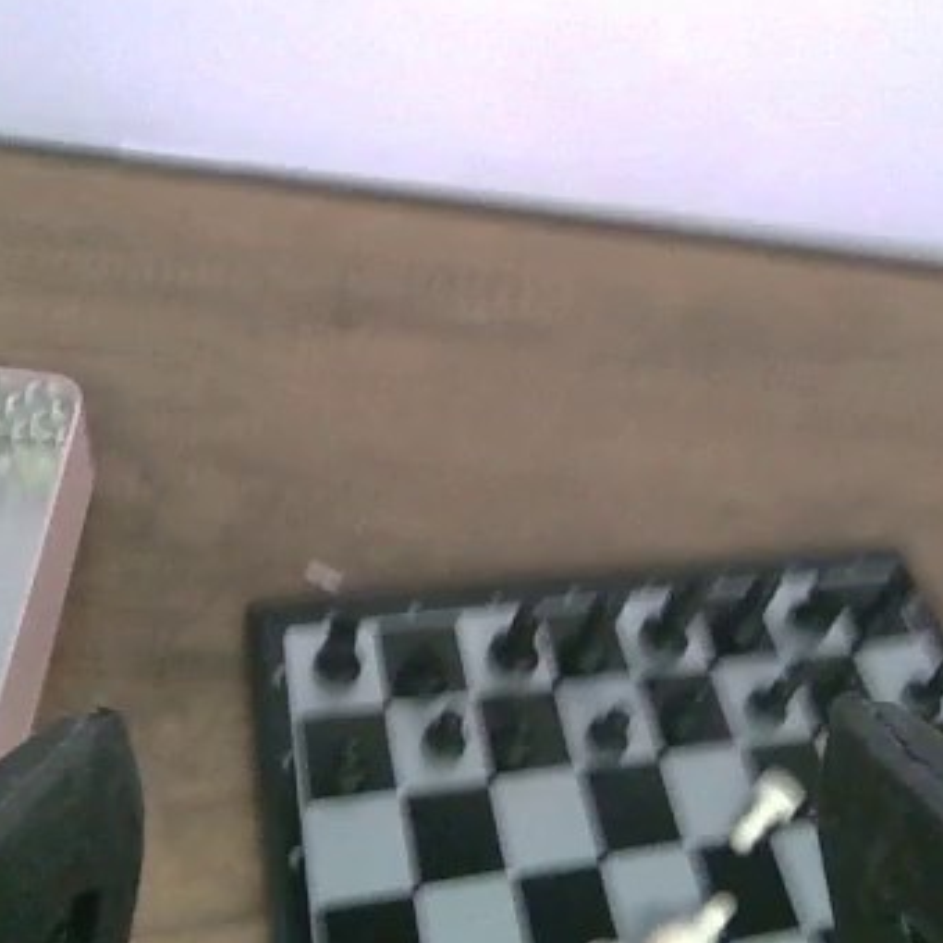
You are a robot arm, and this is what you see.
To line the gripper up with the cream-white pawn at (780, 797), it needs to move 10.5 centimeters right.
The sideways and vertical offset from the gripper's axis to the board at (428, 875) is 1.6 centimeters left and 22.1 centimeters down.
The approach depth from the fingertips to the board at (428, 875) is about 17.8 centimeters.
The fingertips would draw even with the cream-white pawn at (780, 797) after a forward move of 20.6 centimeters.
